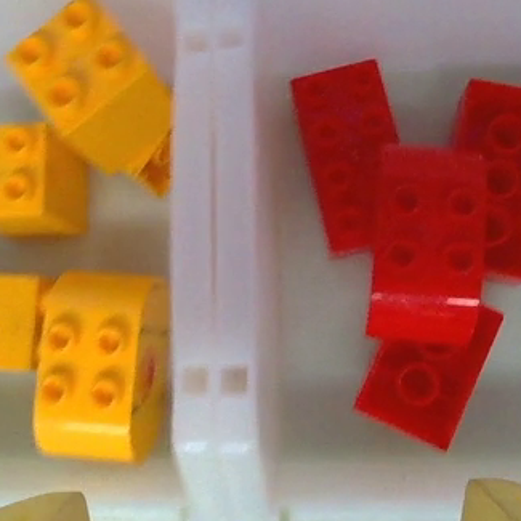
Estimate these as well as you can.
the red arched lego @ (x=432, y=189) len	59 mm
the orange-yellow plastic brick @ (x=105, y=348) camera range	193 mm
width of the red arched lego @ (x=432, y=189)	31 mm
